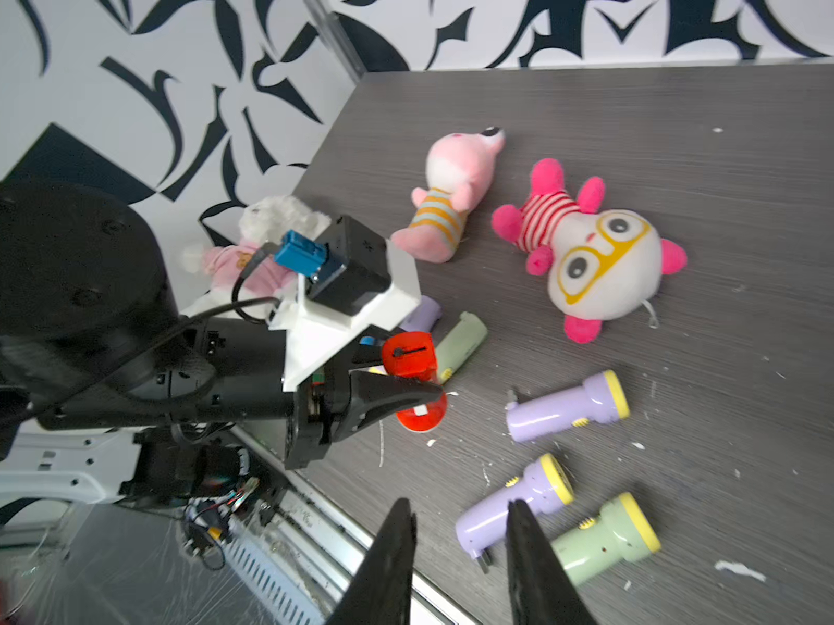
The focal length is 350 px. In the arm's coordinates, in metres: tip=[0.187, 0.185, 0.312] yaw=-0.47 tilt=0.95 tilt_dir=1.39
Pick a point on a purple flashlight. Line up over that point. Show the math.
Purple flashlight: pixel (567, 411)
Spot straight below the gripper: (580, 495)
Error right in the picture ~ -0.001 m
Error up in the picture ~ 0.070 m
Picture right, in the arm's axes = (cos(yaw), sin(yaw)) = (cos(-0.47), sin(-0.47)) = (0.892, -0.453)
Picture up, in the arm's axes = (-sin(yaw), cos(yaw)) = (0.453, 0.892)
Move = error right * picture right + error up * picture up = -0.001 * (0.892, -0.453) + 0.070 * (0.453, 0.892) = (0.031, 0.063) m
Goal = tip + move = (0.187, 0.185) + (0.031, 0.063) = (0.218, 0.248) m
Length of the move = sqrt(0.031**2 + 0.063**2) = 0.070 m
Already lined up (within 0.02 m)? 0.070 >= 0.02, so no
